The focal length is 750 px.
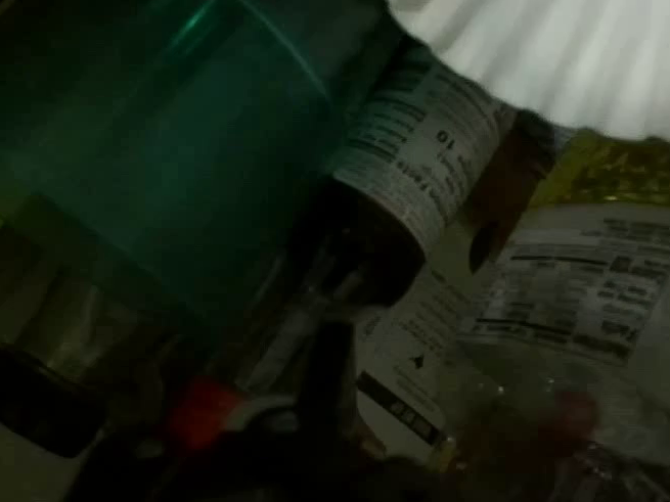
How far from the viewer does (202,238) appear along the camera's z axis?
17.2cm

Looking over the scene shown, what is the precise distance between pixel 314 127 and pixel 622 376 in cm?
9.9

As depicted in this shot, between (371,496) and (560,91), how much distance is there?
13.5cm

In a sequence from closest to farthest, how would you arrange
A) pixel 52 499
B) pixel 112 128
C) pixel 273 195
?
pixel 112 128 → pixel 273 195 → pixel 52 499

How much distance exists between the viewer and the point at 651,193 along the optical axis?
20.8 cm

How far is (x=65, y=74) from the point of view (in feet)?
0.547

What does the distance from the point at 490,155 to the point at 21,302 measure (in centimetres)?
23.0

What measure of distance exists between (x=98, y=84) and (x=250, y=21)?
37 mm

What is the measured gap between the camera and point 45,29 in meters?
0.173

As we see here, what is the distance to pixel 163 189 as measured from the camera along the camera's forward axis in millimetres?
167

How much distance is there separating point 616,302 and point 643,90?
5.5cm

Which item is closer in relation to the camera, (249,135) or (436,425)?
(249,135)

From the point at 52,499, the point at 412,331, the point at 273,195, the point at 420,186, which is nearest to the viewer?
the point at 273,195

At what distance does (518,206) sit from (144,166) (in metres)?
0.153

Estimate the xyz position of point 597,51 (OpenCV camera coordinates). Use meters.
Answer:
(0.068, -0.051, 0.188)

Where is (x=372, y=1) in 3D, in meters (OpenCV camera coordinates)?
(0.010, -0.065, 0.198)

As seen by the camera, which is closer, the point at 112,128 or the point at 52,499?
the point at 112,128

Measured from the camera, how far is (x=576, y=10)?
192mm

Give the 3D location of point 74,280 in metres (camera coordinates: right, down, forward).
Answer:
(-0.082, 0.010, 0.247)

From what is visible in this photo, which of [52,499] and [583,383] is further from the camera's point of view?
[52,499]

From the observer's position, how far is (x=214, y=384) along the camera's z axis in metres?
0.215

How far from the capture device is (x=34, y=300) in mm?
359

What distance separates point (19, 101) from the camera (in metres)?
0.161
